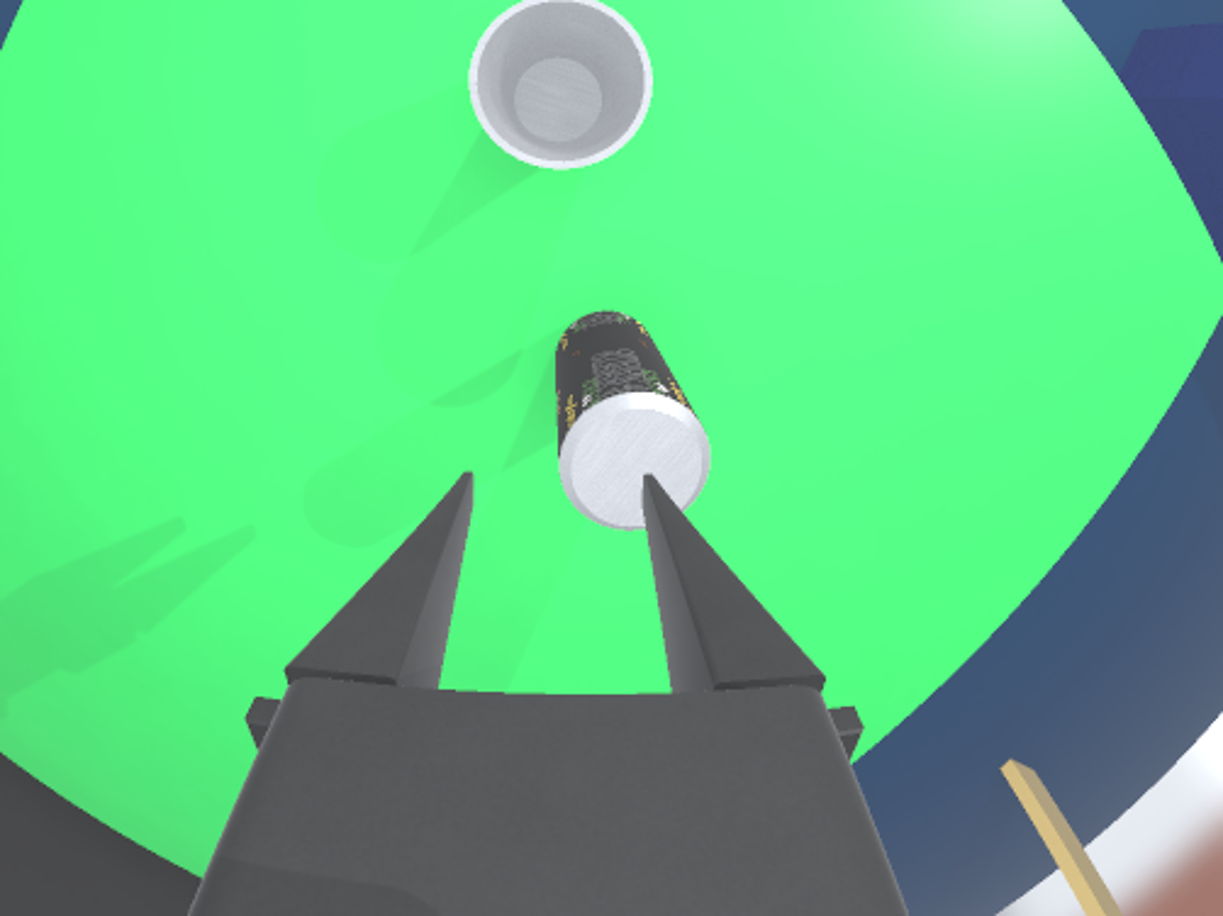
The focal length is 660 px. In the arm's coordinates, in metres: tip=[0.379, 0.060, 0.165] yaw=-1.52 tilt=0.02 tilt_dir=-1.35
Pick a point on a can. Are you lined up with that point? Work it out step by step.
Can: pixel (622, 422)
Going straight down, the gripper lands at: (553, 328)
Error right in the image ≈ 0.021 m
Error up in the image ≈ 0.002 m
Image right, in the arm's axes = (cos(yaw), sin(yaw)) = (cos(-1.52), sin(-1.52)) = (0.051, -0.999)
Image up, in the arm's axes = (-sin(yaw), cos(yaw)) = (0.999, 0.051)
Move = error right × image right + error up × image up = 0.021 × (0.051, -0.999) + 0.002 × (0.999, 0.051) = (0.003, -0.021) m
Target = tip + move = (0.379, 0.060) + (0.003, -0.021) = (0.382, 0.039) m
Length of the move = √(0.003² + (-0.021)²) = 0.021 m
Lined up (within 0.02 m)? 0.021 ≥ 0.02, so no
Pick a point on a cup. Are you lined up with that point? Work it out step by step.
Cup: pixel (561, 81)
Going straight down, the gripper lands at: (553, 328)
Error right in the image ≈ 0.002 m
Error up in the image ≈ 0.127 m
Image right, in the arm's axes = (cos(yaw), sin(yaw)) = (cos(-1.52), sin(-1.52)) = (0.051, -0.999)
Image up, in the arm's axes = (-sin(yaw), cos(yaw)) = (0.999, 0.051)
Move = error right × image right + error up × image up = 0.002 × (0.051, -0.999) + 0.127 × (0.999, 0.051) = (0.127, 0.004) m
Target = tip + move = (0.379, 0.060) + (0.127, 0.004) = (0.506, 0.064) m
Length of the move = √(0.127² + 0.004²) = 0.127 m
Lined up (within 0.02 m)? 0.127 ≥ 0.02, so no
